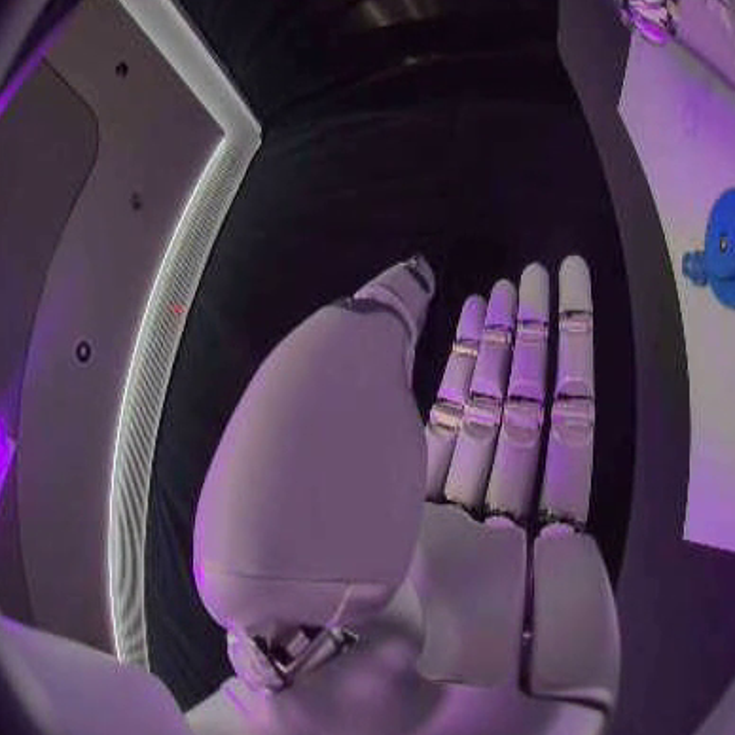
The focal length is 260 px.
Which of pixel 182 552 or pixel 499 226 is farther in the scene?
pixel 182 552

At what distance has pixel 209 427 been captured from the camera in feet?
2.664

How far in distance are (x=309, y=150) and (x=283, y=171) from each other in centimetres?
15.0

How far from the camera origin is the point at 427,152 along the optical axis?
0.686 m

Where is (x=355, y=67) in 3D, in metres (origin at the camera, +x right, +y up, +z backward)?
(-0.087, 1.137, -0.889)

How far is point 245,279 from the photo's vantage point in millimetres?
919

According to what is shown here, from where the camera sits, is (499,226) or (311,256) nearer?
(499,226)

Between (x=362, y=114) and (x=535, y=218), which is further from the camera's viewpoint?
(x=362, y=114)

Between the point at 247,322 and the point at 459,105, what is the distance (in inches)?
38.48

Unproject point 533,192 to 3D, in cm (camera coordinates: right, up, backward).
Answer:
(42.2, 36.0, -50.9)

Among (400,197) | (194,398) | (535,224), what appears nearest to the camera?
(535,224)

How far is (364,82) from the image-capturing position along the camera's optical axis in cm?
93.5

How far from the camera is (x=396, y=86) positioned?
0.851 m

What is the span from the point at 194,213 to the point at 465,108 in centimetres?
135.1

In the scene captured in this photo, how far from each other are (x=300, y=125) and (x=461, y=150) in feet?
3.178

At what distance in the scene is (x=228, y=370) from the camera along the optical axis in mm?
832

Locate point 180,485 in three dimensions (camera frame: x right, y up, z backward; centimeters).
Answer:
(-72.8, -37.3, -81.8)

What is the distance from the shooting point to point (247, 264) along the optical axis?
0.943 meters

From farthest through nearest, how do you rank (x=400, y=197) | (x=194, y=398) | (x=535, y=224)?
(x=194, y=398), (x=400, y=197), (x=535, y=224)

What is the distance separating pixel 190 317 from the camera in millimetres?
1066

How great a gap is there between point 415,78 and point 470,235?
0.775 m

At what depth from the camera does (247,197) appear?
112.7cm

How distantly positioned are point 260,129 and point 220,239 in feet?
2.508
